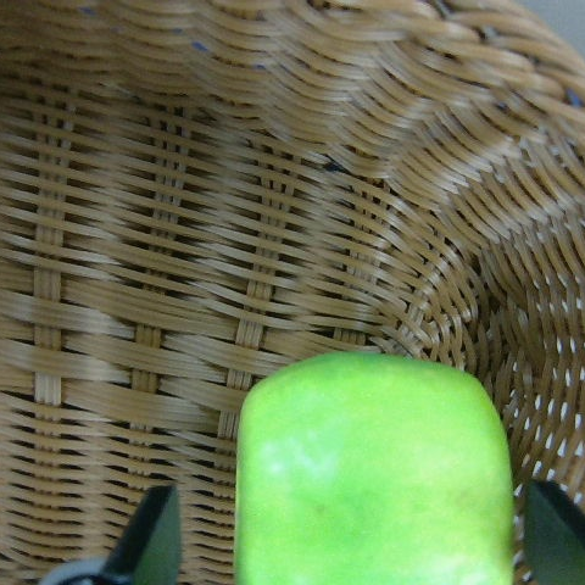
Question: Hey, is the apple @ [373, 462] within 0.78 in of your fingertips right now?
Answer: No.

